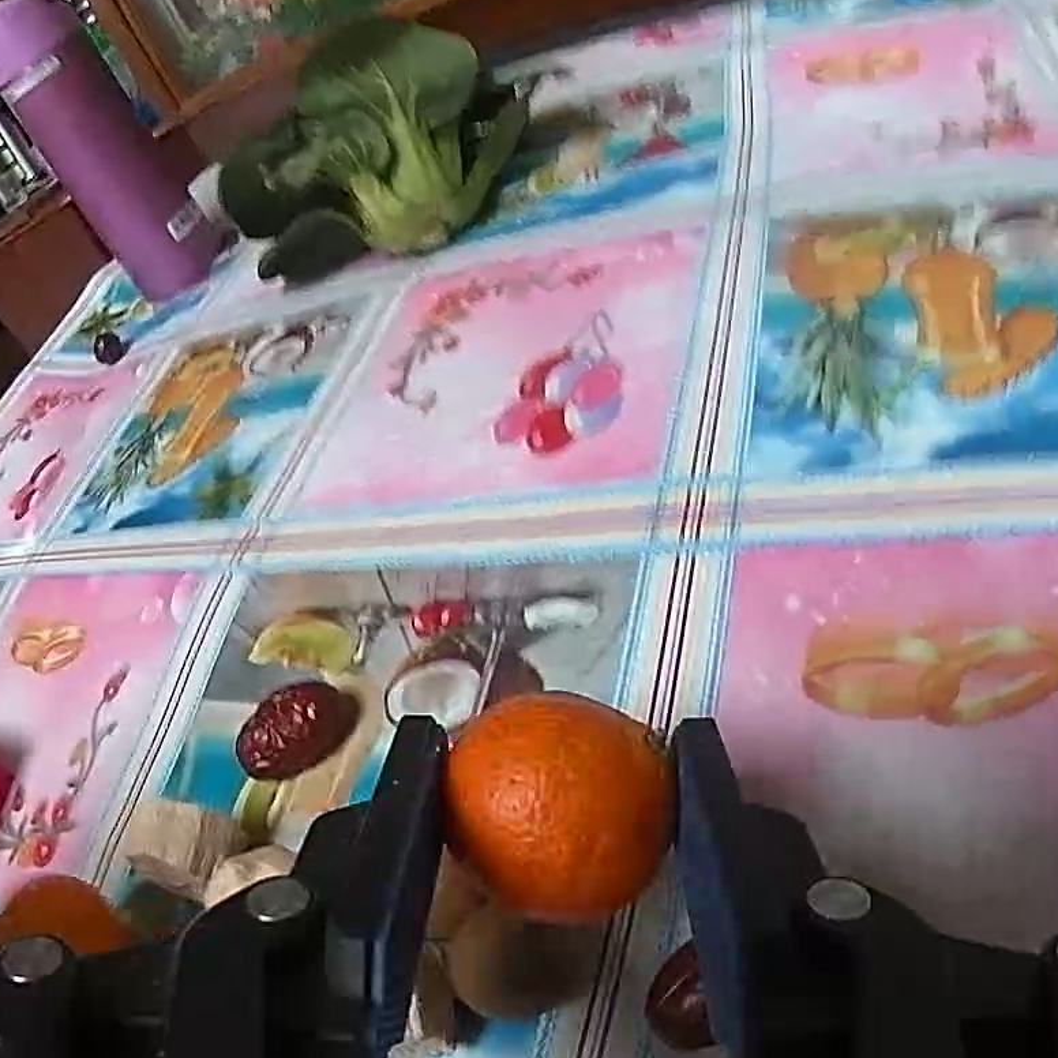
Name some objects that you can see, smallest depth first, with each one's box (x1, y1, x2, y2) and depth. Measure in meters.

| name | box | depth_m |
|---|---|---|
| dried red date | [645, 941, 714, 1051] | 0.123 |
| dried red date | [235, 680, 360, 781] | 0.185 |
| green leafy vegetable | [220, 18, 528, 281] | 0.322 |

